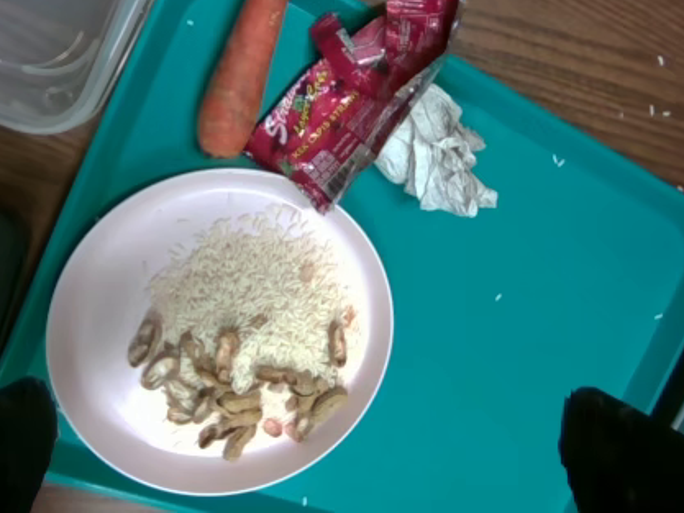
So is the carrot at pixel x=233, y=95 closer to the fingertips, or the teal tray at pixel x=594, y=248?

The carrot

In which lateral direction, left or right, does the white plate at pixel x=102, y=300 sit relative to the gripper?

Left

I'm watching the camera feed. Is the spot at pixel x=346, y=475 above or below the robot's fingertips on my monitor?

Below

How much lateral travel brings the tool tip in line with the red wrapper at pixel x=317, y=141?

Right: 0.2 in

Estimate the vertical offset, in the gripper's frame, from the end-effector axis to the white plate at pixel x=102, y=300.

Down: 3.5 in

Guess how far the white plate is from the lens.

About 11.0 in

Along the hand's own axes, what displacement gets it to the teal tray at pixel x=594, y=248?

Right: 7.7 in; down: 4.1 in; forward: 9.7 in

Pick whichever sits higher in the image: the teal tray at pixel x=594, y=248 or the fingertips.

The teal tray at pixel x=594, y=248

